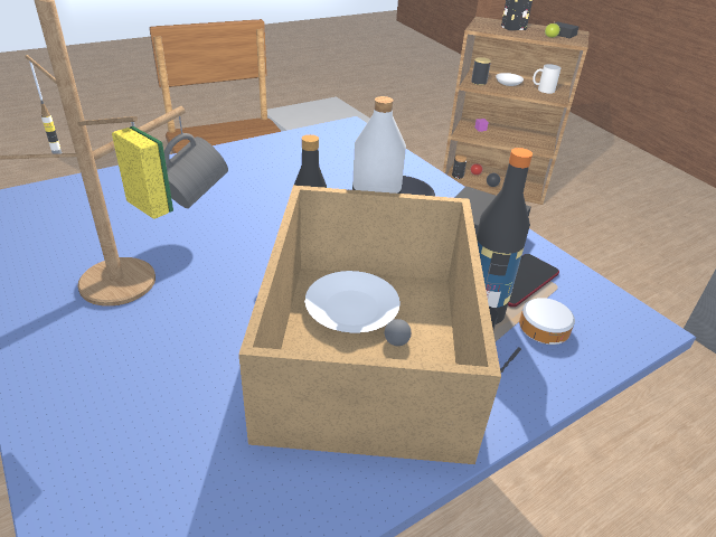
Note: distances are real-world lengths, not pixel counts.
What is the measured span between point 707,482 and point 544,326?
112.7cm

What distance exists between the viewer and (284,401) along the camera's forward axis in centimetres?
69.3

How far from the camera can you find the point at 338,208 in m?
0.975

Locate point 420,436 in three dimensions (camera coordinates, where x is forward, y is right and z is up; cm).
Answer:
(71.8, 7.9, -21.3)

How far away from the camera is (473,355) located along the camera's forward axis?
0.745 metres

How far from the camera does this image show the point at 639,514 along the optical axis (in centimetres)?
154.0

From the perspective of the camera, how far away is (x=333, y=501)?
0.694 m

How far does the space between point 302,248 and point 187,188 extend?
226 mm

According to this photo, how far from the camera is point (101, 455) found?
72.8 cm

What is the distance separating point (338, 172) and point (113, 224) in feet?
1.709

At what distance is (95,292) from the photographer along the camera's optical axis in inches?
37.75

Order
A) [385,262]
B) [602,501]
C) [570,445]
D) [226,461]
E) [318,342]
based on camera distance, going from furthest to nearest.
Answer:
[570,445], [602,501], [385,262], [318,342], [226,461]

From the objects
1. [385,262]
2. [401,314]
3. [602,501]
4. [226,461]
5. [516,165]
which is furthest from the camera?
[602,501]

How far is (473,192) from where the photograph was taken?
1187mm

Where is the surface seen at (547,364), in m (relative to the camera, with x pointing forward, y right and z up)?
(0.899, 0.300, -0.152)

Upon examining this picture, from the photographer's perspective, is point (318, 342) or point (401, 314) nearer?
point (318, 342)

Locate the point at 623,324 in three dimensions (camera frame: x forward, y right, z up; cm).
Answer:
(98.3, 46.0, -9.8)

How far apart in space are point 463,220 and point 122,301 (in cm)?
58.3

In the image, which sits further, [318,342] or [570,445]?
[570,445]

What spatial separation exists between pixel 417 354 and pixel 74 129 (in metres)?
0.609

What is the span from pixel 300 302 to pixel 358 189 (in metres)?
0.221

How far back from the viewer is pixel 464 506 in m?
1.532
